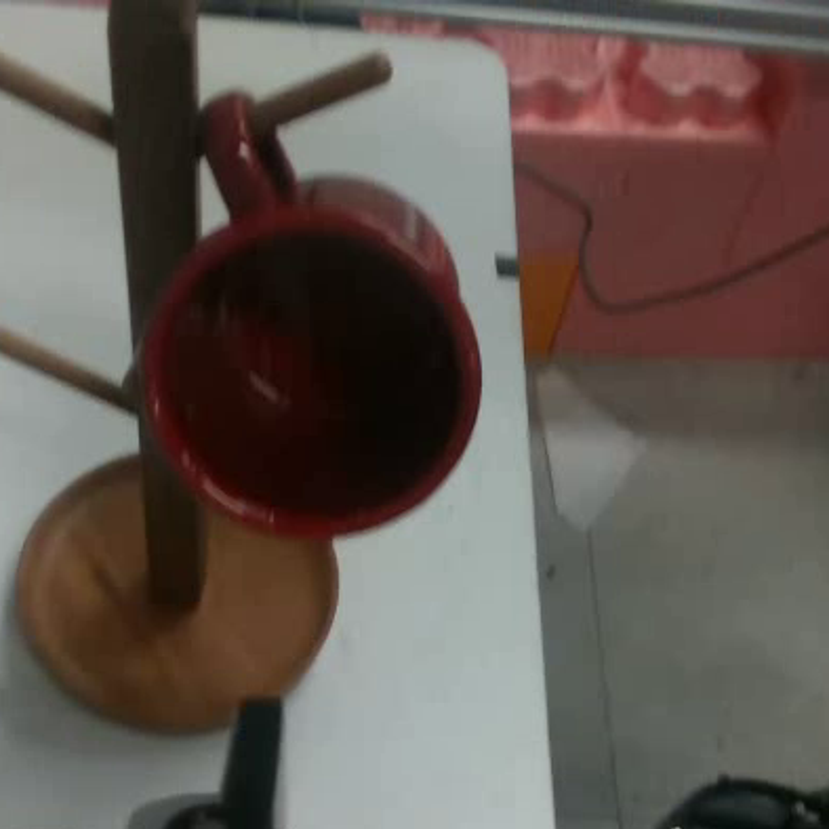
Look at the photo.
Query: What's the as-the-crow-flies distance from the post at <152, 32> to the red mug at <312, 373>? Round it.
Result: 15 cm
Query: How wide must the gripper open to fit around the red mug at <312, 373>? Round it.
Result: 9 cm
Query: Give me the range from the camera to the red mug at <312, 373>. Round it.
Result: 46 cm
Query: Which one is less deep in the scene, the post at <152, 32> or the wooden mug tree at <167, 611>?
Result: the post
